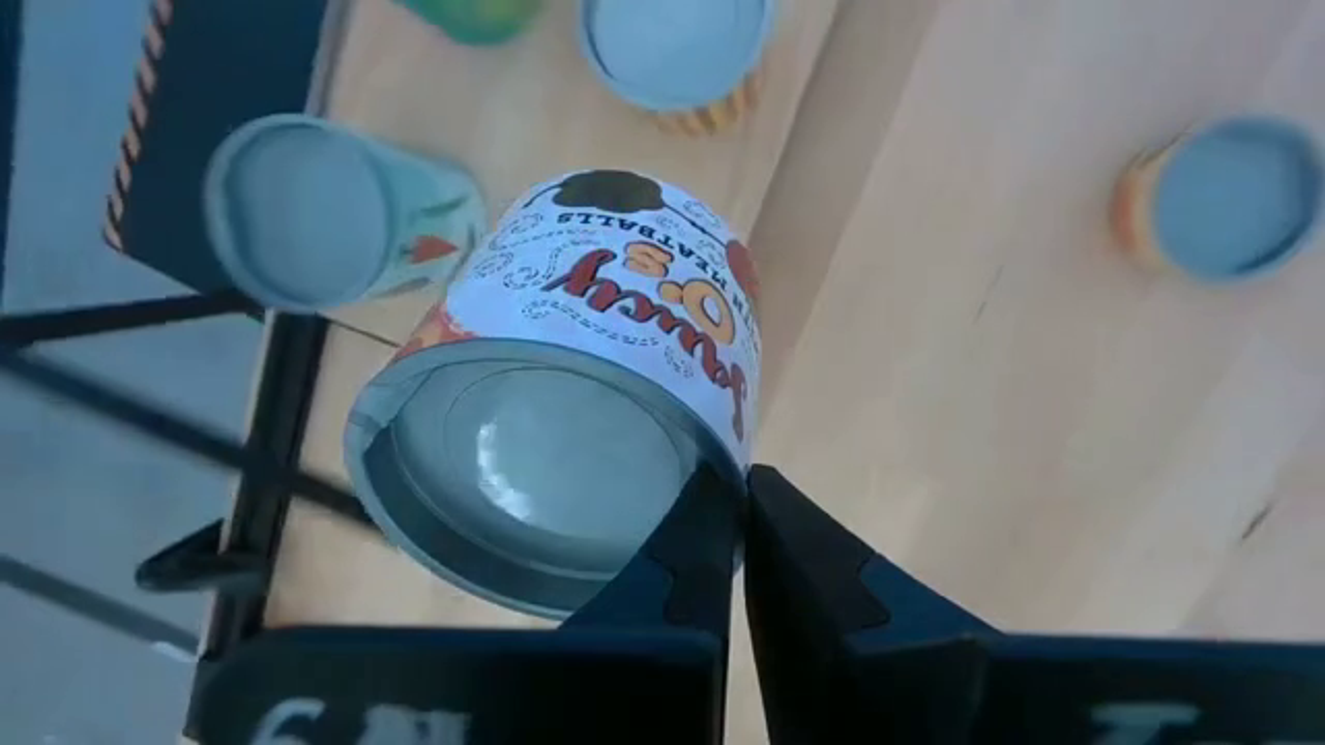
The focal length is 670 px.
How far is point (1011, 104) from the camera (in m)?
0.30
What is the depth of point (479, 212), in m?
0.29
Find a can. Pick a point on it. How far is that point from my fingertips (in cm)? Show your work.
Where the fingertips would meet: pixel (730, 496), depth ≈ 11.0 cm
Can: pixel (564, 392), depth ≈ 12.2 cm
Ahead = object depth − fingertip depth = 12.2 − 11.0 = 1.2 cm
Right of the fingertips ≈ -2.9 cm
Down from the fingertips ≈ -1.7 cm
Straight-line distance = √(ahead² + right² + down²) = √(1.2² + (-2.9)² + (-1.7)²) = 3.6 cm
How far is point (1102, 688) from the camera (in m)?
0.04
